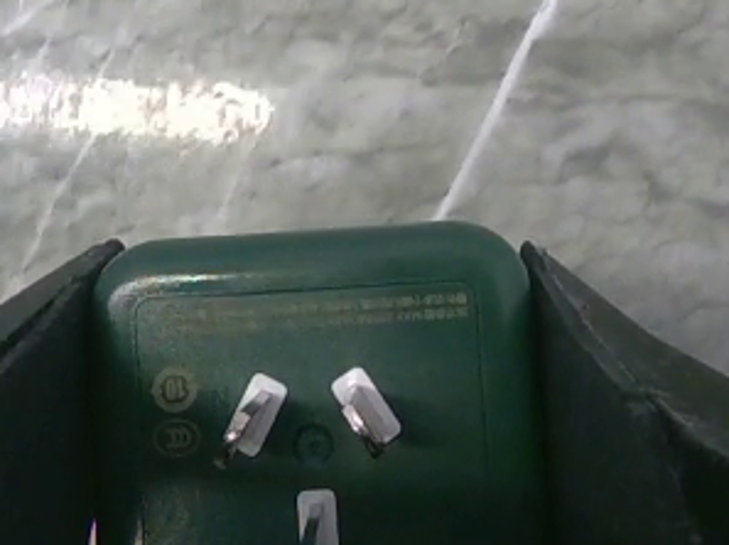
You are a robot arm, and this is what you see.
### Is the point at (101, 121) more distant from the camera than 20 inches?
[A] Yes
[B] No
[B] No

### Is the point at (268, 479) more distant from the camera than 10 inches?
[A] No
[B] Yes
[A] No

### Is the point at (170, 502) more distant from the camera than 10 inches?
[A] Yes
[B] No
[B] No

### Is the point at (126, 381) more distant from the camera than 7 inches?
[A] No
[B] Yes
[A] No

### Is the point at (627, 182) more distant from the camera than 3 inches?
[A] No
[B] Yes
[B] Yes

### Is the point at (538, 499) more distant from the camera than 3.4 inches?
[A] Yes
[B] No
[A] Yes

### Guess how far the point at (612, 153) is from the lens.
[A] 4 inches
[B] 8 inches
[B] 8 inches

